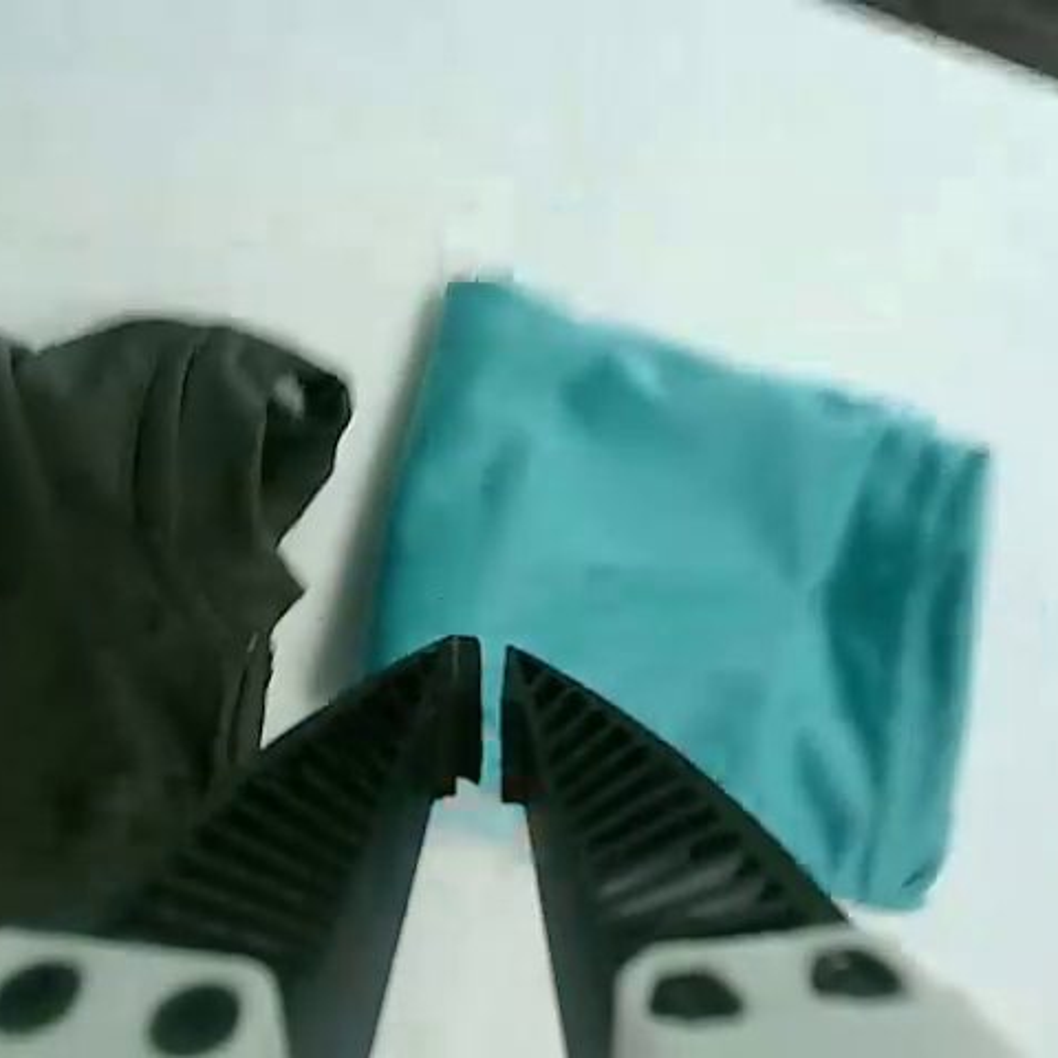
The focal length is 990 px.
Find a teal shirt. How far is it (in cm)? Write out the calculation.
Pixel: (691, 552)
Edges: (389, 498), (967, 685)
Apparent span = √((967 − 389)² + (685 − 498)²) = 607 px
Actual span ≈ 15.9 cm
Distance from the camera = focal length × actual span / apparent span = 990 × 15.9 / 607 = 25.9 cm
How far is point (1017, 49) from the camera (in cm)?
149.7
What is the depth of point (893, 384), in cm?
32.9
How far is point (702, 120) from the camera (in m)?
0.34
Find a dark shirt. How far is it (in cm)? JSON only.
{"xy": [31, 618], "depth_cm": 21.7}
